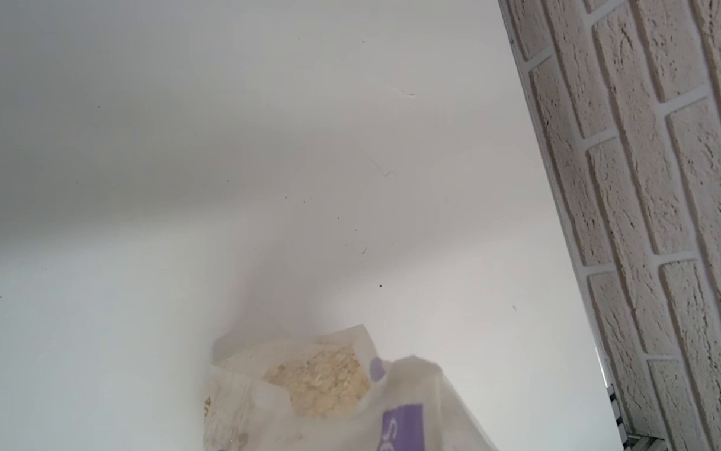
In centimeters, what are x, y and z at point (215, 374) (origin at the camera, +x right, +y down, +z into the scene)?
(-8.6, 8.5, 24.7)

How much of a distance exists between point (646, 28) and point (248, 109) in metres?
0.399

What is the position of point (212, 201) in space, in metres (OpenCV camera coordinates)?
(-0.095, -0.013, 0.280)

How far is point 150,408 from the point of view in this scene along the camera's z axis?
0.789 feet

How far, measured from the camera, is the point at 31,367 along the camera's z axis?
225 millimetres

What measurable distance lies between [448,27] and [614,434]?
0.455m

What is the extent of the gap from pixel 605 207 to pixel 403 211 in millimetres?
287

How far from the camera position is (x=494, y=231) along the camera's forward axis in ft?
1.265

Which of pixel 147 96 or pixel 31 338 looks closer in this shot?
pixel 31 338

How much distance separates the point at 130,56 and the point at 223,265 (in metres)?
0.135

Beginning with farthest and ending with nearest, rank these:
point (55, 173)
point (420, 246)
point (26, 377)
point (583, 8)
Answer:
1. point (583, 8)
2. point (420, 246)
3. point (55, 173)
4. point (26, 377)

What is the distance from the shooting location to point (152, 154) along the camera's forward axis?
0.893 ft

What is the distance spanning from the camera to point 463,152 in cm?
38.7

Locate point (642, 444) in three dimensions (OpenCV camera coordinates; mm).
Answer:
(360, 261, 445)

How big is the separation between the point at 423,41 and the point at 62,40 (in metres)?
0.274

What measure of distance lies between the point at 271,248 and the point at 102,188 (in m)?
0.100

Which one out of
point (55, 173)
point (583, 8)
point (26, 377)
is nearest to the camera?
point (26, 377)

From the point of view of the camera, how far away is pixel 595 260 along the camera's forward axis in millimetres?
478

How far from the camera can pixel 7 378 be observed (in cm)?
22.1

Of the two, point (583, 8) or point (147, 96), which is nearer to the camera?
point (147, 96)

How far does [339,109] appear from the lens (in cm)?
33.6

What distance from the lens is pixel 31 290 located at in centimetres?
23.3

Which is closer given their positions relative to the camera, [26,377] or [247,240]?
[26,377]
